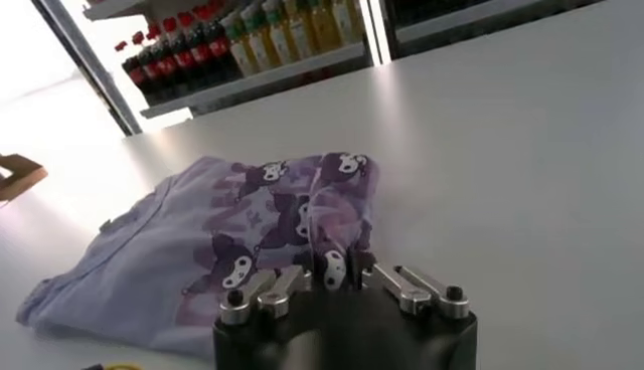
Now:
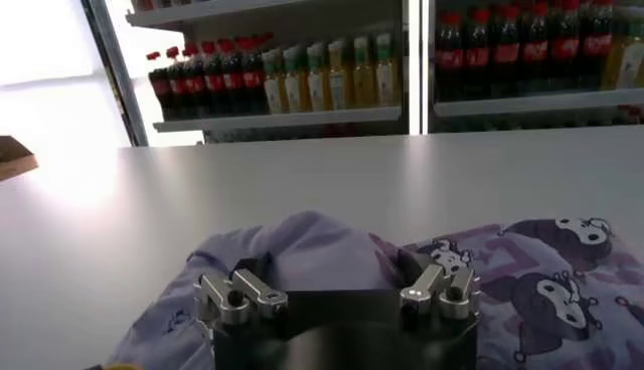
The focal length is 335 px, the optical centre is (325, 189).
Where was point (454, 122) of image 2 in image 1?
[418, 43]
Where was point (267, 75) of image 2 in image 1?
[231, 40]
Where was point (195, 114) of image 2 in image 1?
[175, 93]
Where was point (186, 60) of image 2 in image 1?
[153, 43]
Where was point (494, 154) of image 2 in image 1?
[419, 72]
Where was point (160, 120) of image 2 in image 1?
[145, 107]
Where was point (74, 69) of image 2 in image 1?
[55, 75]
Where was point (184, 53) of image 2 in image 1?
[148, 37]
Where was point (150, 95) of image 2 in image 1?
[129, 85]
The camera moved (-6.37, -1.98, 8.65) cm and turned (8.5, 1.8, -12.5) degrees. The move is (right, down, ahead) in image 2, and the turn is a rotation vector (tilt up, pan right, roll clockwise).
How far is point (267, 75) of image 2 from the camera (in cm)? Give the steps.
Same point in image 1: (231, 40)
Lens distortion: small
Corrected for the turn = (231, 40) rotated by (-8.5, -1.8, 12.5) degrees = (253, 78)
Parallax in x = 253 - 267 = -14 px
Pixels from centre = 253 - 325 = -72 px
Depth = (focal length * move right - pixels from centre * move ahead) / parallax = (335 * (-6.37) - (-72) * 8.65) / (-14) = (-2133.95 - (-622.8)) / (-14) = -1511.15 / (-14) = 107.9 cm
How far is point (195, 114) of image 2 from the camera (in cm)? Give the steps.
Same point in image 1: (175, 93)
Lens distortion: small
Corrected for the turn = (175, 93) rotated by (-8.5, -1.8, 12.5) degrees = (187, 113)
Parallax in x = 187 - 195 = -8 px, too small to triangulate
Estimated depth: about 119.5 cm
